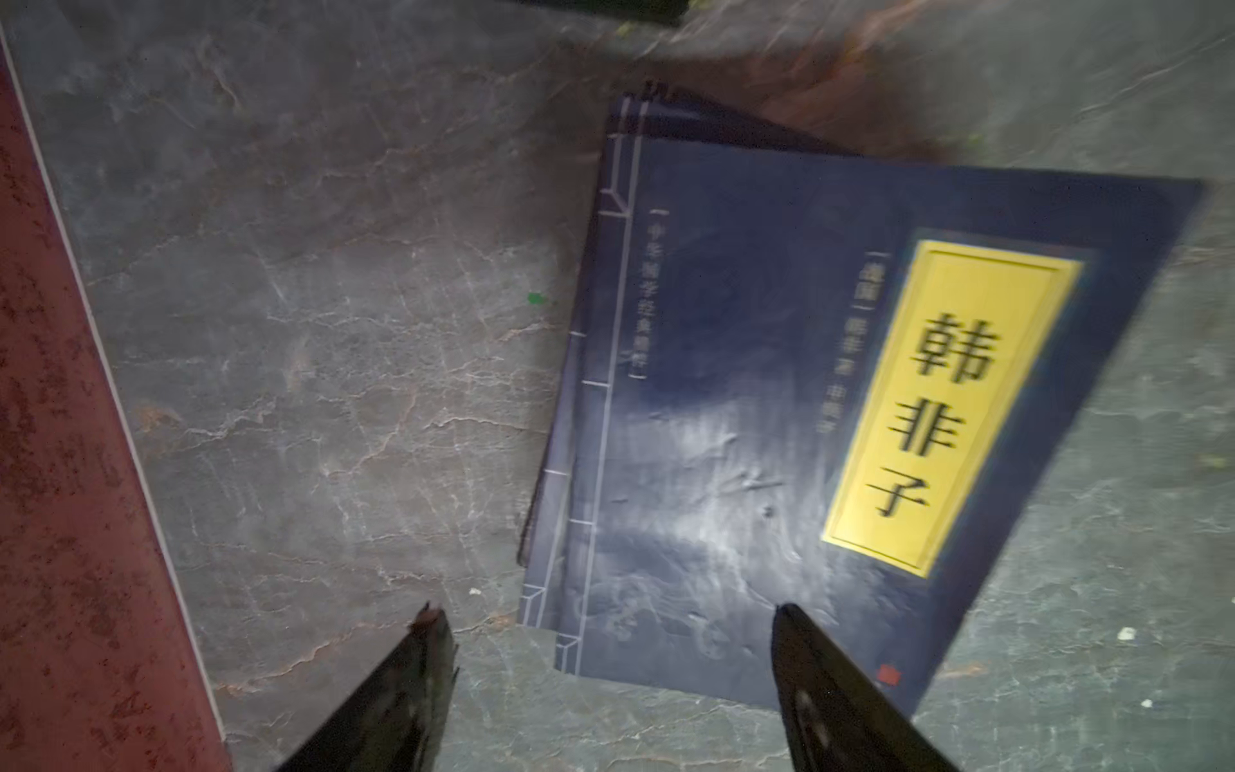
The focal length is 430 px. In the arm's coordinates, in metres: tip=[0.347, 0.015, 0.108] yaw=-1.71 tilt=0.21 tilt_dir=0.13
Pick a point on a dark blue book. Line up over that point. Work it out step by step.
Dark blue book: at (855, 325)
Going straight down, the gripper lands at: (622, 485)
Offset right in the image ≈ 0.068 m
Offset up in the image ≈ 0.056 m
Image right, in the arm's axes = (cos(yaw), sin(yaw)) = (cos(-1.71), sin(-1.71)) = (-0.139, -0.990)
Image up, in the arm's axes = (-sin(yaw), cos(yaw)) = (0.990, -0.139)
Move = offset right × image right + offset up × image up = 0.068 × (-0.139, -0.990) + 0.056 × (0.990, -0.139) = (0.046, -0.075) m
Goal = tip + move = (0.347, 0.015) + (0.046, -0.075) = (0.393, -0.060) m
Distance to move = √(0.046² + (-0.075)²) = 0.088 m
Lined up before moving (within 0.02 m)? 0.088 ≥ 0.02, so no
